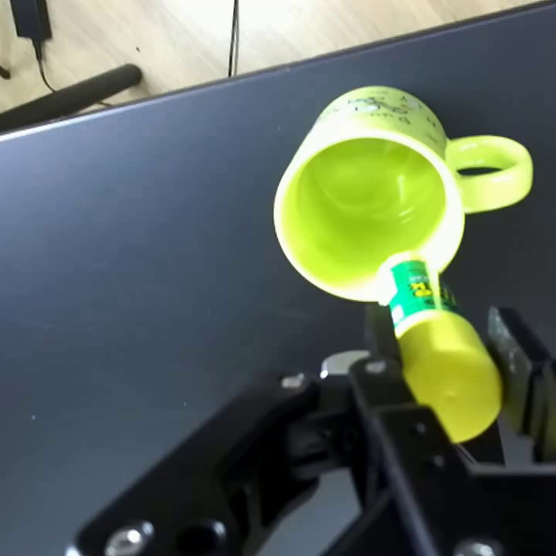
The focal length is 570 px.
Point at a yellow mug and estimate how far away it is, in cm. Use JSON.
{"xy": [375, 195], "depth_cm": 34.9}
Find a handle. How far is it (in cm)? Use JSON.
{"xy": [492, 190], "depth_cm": 26.6}
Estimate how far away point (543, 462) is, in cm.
12.9
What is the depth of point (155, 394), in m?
0.463
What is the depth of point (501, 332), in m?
0.159
